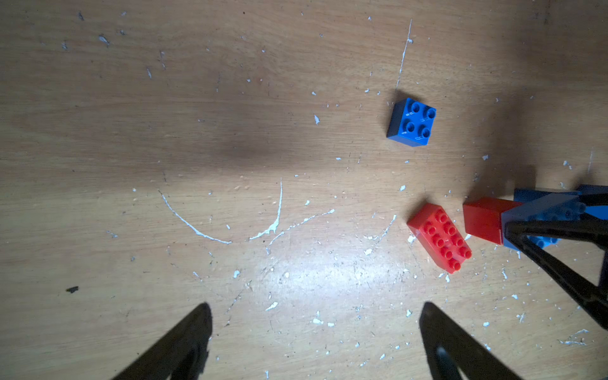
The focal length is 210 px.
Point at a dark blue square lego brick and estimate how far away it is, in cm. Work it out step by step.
Pixel: (412, 119)
Endpoints: (391, 117), (431, 127)
Size in pixels = sqrt((431 - 391)^2 + (127 - 117)^2) = 41 px
Physical size ≈ 3.6 cm
Distance from the camera = focal length * physical size / size in pixels = 210 * 3.6 / 41 = 18.4 cm
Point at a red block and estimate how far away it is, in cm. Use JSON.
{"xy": [431, 226], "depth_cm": 20.8}
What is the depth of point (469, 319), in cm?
26.3
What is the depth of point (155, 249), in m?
0.18
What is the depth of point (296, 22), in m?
0.18
